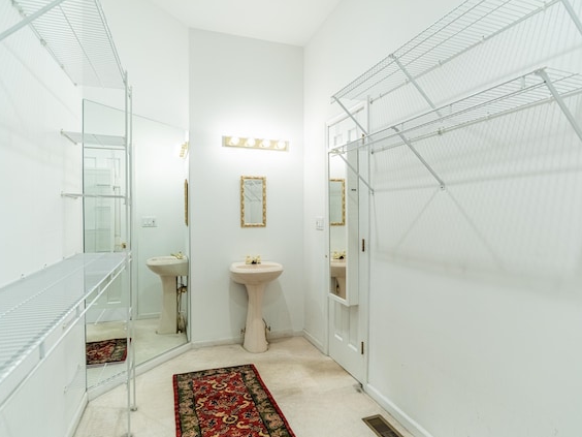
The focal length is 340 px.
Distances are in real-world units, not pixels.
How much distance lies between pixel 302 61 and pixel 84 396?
366 centimetres

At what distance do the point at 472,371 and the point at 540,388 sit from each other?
339 mm

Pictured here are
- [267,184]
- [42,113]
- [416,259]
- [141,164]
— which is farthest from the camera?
[267,184]

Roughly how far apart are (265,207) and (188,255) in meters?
0.94

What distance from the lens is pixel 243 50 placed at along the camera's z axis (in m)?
3.62

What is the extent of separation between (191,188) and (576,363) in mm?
3169

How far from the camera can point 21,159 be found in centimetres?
146

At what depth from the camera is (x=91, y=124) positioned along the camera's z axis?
2516 mm

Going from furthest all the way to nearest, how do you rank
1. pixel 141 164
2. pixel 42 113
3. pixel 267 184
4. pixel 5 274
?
pixel 267 184
pixel 141 164
pixel 42 113
pixel 5 274

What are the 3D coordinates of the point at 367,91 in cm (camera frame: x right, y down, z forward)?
(58, -95, 251)

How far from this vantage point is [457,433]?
1.71 metres

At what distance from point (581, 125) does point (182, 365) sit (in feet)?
10.7

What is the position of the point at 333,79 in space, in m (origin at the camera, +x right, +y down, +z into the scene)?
(0.40, -1.28, 3.11)

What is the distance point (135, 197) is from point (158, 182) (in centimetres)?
26

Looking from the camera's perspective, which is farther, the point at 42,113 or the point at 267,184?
the point at 267,184

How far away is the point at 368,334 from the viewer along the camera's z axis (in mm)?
2540

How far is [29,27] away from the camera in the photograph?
59.7 inches

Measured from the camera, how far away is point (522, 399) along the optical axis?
1.38 metres

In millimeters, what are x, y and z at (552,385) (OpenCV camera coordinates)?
(1010, 645, 1275)

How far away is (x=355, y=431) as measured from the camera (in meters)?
2.10

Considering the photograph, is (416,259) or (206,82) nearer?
(416,259)

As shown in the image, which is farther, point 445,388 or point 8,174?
point 445,388

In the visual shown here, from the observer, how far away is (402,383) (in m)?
2.15
